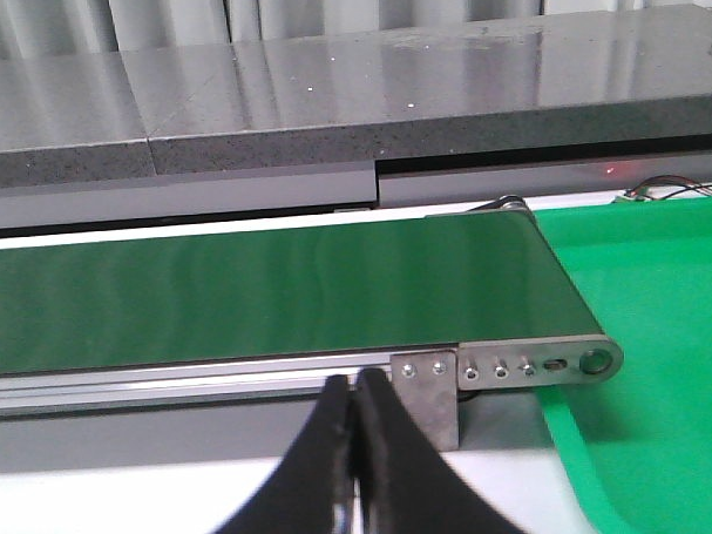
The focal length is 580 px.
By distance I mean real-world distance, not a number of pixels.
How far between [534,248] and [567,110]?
241 mm

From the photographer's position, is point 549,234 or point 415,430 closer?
point 415,430

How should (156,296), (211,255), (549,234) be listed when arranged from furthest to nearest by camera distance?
(549,234), (211,255), (156,296)

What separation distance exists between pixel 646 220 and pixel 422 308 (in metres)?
0.276

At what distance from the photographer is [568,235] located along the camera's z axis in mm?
499

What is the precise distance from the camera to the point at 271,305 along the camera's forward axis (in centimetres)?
33.8

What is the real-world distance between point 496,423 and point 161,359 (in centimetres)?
19.3

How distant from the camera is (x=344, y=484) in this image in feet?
0.250

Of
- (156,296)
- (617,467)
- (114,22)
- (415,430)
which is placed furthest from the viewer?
(114,22)

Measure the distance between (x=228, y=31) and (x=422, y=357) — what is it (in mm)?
1018

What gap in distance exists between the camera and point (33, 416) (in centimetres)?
37.0

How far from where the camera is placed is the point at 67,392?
0.994 ft

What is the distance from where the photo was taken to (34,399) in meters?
0.305

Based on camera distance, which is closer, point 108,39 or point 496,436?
point 496,436

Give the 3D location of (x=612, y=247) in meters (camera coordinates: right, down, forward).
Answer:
(0.219, -0.017, 0.497)

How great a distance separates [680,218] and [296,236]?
0.328m

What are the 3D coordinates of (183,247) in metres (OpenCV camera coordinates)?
(-0.123, -0.014, 0.411)

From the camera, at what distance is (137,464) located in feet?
1.099

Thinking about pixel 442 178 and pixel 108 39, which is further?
pixel 108 39

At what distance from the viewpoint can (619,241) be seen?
0.500 meters

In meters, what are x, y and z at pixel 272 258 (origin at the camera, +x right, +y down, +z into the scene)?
(-0.056, -0.006, 0.388)

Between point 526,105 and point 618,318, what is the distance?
0.818ft

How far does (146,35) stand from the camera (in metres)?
1.138
